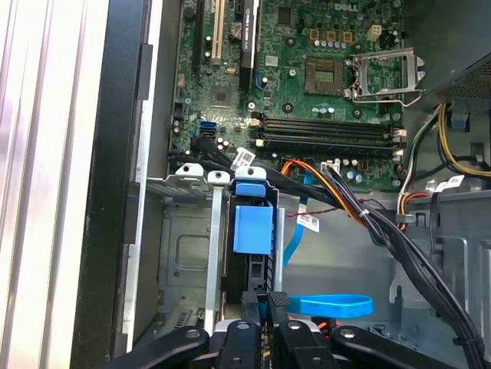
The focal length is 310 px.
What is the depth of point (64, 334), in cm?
30.8
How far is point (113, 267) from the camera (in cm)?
14.8
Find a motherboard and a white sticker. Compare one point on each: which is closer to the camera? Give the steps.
Motherboard: pixel (266, 76), depth ~ 32.6 cm
White sticker: pixel (244, 157), depth ~ 24.3 cm
Compare the depths: 24.3 < 32.6
Answer: white sticker
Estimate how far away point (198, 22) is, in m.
0.324
